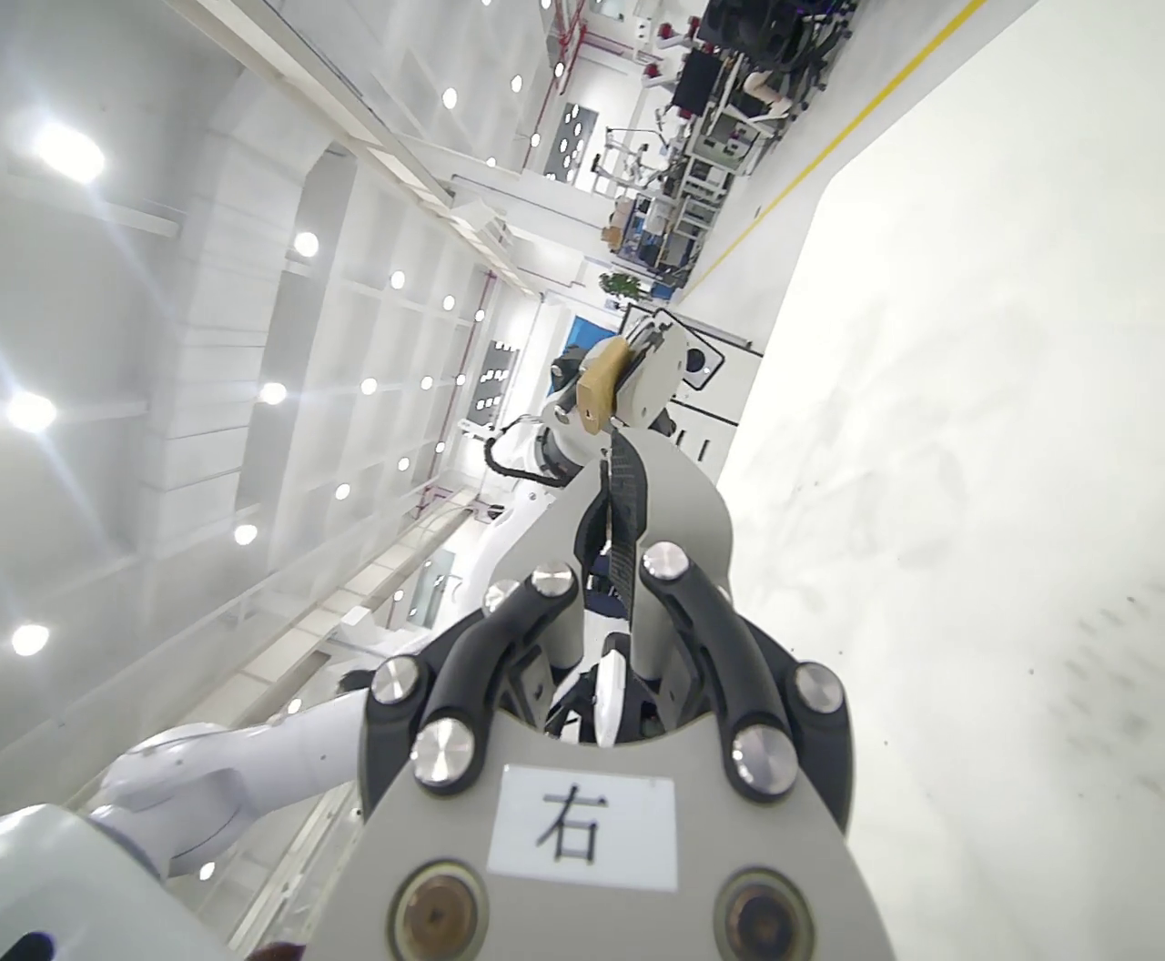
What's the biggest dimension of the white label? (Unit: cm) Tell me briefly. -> Somewhere around 2.4 cm.
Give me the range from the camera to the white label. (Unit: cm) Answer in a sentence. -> The depth is 5.6 cm.
